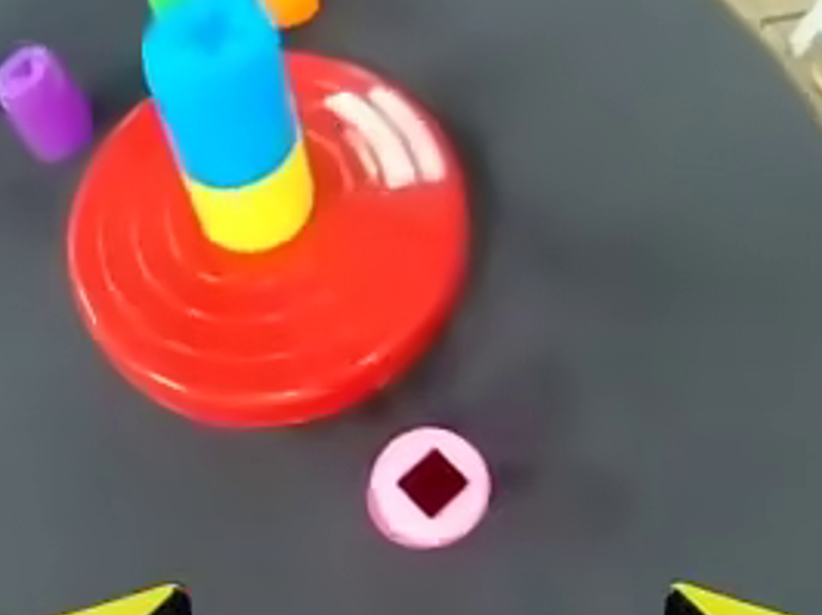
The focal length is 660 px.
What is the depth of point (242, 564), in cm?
23.3
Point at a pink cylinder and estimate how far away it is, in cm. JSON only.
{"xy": [431, 489], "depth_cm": 19.8}
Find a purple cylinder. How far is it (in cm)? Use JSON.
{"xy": [38, 94], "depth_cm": 22.9}
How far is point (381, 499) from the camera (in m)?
0.193
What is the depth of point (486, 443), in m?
0.254
